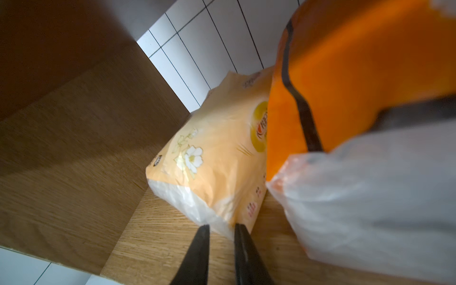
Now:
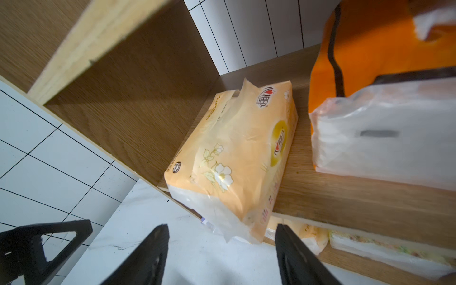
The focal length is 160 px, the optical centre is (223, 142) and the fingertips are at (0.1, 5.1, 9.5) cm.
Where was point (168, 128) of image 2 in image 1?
[119, 186]
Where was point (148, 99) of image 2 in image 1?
[85, 156]
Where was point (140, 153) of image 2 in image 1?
[69, 232]
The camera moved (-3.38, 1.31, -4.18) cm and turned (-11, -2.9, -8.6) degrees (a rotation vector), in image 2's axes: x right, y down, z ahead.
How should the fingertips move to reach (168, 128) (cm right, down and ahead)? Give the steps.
Match in image 1: (119, 186)
Lens distortion: small
With the camera's turn undone = (119, 186) rotated by (11, 2.9, 8.6) degrees = (130, 139)
Shift in x = 130 - 168 = -38 px
Pixels from centre = 130 - 223 = -93 px
Depth = (focal length · move right - pixels from centre · move ahead) / shift = (160 · (-3.38) - (-93) · (-4.18)) / (-38) = (-540.8 - 388.74) / (-38) = -929.54 / (-38) = 24.5 cm
Right of the camera ≈ -8.3 cm
Down from the camera ≈ -2.0 cm
Offset = (right, down, depth) - fingertips = (-8.3, -2.0, 24.5) - (0.1, 5.1, 9.5) = (-8.4, -7.1, 15.0) cm
If I closed now, would that point be between the fingertips? no
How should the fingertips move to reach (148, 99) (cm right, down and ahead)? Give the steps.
Match in image 1: (85, 156)
Lens distortion: small
With the camera's turn undone = (85, 156) rotated by (11, 2.9, 8.6) degrees = (99, 106)
Shift in x = 99 - 148 = -49 px
Pixels from centre = 99 - 223 = -124 px
Depth = (focal length · move right - pixels from centre · move ahead) / shift = (160 · (-3.38) - (-124) · (-4.18)) / (-49) = (-540.8 - 518.32) / (-49) = -1059.12 / (-49) = 21.6 cm
Right of the camera ≈ -10.2 cm
Down from the camera ≈ -5.4 cm
Offset = (right, down, depth) - fingertips = (-10.2, -5.4, 21.6) - (0.1, 5.1, 9.5) = (-10.3, -10.5, 12.1) cm
If I closed now, would that point be between the fingertips? no
